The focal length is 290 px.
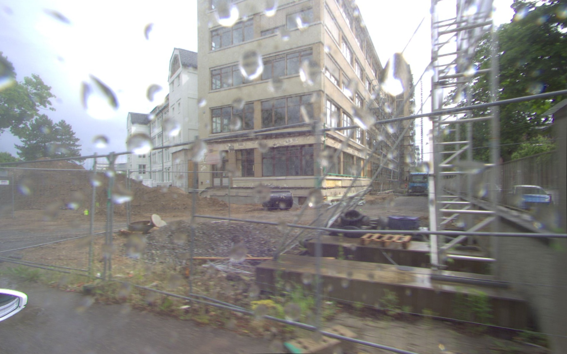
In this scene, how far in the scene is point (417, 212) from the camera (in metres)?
16.9

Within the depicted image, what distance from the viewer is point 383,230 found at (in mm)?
5798

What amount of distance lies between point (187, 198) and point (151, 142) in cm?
6570

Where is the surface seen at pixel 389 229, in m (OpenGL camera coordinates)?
(2.54, -1.09, -6.98)

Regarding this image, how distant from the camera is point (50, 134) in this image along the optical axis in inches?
2703

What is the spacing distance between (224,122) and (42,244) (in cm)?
2695

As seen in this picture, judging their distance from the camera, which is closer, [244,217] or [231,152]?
[244,217]

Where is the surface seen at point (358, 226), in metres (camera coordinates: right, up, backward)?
(1.64, -0.92, -6.35)

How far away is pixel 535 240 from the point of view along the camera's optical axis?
2.87m

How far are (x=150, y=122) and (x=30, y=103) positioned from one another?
61.0 meters

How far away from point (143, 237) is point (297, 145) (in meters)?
18.1

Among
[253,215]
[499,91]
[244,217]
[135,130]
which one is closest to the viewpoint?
[499,91]

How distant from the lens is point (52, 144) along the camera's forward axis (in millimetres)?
68894

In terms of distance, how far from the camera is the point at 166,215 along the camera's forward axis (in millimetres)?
15114

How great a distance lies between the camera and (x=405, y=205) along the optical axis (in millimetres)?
22162

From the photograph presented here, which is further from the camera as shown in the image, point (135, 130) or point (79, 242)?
point (135, 130)

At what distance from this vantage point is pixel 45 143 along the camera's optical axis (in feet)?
223

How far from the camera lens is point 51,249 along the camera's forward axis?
7015mm

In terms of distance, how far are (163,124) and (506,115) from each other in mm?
61603

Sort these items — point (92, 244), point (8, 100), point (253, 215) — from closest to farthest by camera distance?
point (92, 244)
point (253, 215)
point (8, 100)

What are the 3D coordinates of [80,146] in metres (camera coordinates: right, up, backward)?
(-50.91, 8.61, -72.44)

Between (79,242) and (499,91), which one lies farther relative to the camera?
(79,242)

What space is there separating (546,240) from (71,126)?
88.5m
